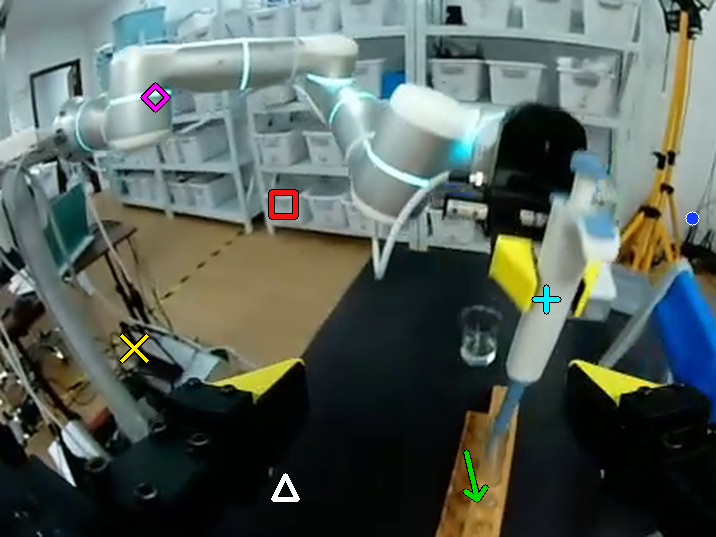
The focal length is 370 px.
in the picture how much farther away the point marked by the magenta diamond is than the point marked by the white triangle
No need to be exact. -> 72 mm
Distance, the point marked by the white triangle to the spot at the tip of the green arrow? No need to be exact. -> 259 mm
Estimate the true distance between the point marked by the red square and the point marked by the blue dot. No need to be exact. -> 2937 mm
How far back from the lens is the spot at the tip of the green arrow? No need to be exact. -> 309 mm
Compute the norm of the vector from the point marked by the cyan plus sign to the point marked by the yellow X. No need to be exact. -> 1451 mm
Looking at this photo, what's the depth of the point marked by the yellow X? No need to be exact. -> 1200 mm
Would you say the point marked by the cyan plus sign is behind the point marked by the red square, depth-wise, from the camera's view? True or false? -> false
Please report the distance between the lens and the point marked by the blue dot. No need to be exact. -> 1735 mm
